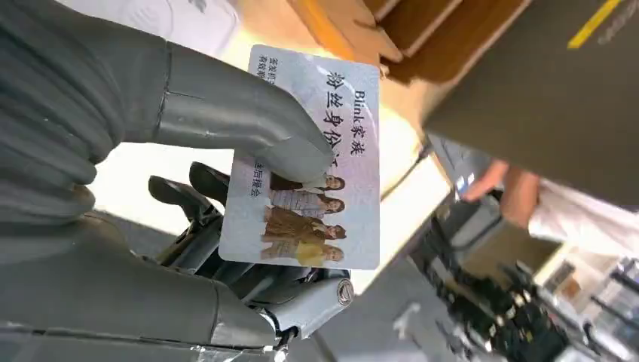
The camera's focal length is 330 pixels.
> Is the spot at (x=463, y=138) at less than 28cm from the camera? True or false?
false
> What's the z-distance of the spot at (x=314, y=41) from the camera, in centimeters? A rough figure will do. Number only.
34
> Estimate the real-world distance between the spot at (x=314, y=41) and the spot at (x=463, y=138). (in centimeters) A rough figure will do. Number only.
22
